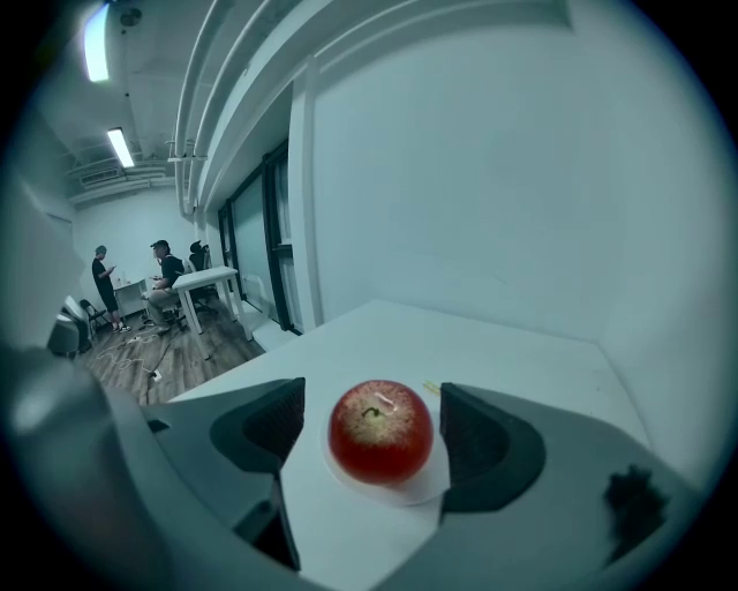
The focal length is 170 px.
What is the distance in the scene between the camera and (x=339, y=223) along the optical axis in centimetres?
57.8

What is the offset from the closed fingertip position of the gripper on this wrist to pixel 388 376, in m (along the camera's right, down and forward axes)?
(0.031, 0.059, 0.117)

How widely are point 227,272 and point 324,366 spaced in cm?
173.4

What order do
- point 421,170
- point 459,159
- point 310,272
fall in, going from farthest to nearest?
point 310,272
point 421,170
point 459,159

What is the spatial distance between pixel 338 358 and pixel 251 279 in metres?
2.584

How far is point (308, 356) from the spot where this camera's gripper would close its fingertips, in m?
0.199

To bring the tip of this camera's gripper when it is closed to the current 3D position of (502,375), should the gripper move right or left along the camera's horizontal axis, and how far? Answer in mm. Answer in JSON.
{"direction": "right", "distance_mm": 193}

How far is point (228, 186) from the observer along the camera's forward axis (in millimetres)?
1664

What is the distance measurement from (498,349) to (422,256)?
275mm

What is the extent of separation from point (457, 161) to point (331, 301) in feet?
2.079

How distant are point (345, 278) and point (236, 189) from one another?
2562 millimetres

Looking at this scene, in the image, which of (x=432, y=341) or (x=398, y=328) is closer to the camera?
(x=432, y=341)

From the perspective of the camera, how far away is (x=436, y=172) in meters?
0.349

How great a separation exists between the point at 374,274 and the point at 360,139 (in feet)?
1.433

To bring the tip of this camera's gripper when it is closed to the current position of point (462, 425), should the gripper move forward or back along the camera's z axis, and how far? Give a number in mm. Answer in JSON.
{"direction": "back", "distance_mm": 49}

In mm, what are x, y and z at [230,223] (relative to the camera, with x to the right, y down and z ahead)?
(-2301, -1167, 2272)

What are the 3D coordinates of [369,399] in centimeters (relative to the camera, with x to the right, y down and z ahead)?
(-0.1, 7.2, 10.8)

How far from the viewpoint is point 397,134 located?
0.369 meters

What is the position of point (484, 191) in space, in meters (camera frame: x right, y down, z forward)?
(0.243, -0.221, 0.300)

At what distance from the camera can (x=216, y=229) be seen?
2.788m

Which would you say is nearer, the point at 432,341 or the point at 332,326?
the point at 432,341

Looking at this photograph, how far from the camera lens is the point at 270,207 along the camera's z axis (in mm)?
1328

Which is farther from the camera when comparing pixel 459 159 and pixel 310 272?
pixel 310 272

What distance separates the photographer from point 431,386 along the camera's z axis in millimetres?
198

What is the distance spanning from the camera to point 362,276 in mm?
574

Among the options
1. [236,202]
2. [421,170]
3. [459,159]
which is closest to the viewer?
[459,159]

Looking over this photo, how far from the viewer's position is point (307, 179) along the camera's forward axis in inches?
23.46
